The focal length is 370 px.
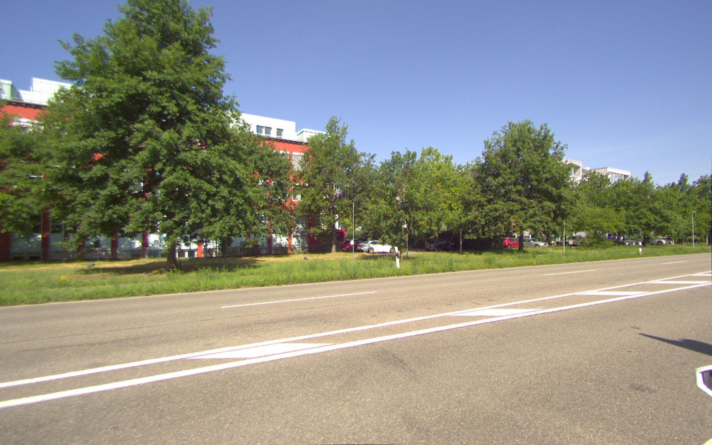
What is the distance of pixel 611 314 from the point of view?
6.43 metres

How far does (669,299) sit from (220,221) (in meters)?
15.1

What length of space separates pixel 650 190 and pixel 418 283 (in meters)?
54.6

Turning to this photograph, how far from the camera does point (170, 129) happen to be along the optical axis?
50.7 ft

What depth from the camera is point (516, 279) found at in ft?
37.0

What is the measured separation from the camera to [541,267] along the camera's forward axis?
1584 cm

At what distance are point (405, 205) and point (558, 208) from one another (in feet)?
48.0

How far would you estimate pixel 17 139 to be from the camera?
77.7ft

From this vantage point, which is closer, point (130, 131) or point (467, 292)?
point (467, 292)

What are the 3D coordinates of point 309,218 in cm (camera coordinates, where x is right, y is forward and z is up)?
(-610, 4515, 77)

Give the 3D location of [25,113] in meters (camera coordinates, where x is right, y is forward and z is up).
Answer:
(-28.74, 31.52, 9.26)

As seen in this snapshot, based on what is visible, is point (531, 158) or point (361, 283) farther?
point (531, 158)

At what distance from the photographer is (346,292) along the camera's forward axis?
9.32m

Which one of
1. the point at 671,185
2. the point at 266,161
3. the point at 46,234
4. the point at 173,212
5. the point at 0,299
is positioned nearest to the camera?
the point at 0,299

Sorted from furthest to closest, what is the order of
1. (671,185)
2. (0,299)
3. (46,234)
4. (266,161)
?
(671,185) > (46,234) > (266,161) > (0,299)

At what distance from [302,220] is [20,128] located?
26062 mm

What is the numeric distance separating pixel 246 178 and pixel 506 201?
22.8m

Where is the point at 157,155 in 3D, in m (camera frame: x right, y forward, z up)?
(-8.17, 14.79, 2.71)

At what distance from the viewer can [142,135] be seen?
48.4 feet

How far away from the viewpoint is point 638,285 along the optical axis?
9805 mm

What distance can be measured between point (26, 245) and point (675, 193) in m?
83.9

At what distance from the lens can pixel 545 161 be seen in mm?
30925
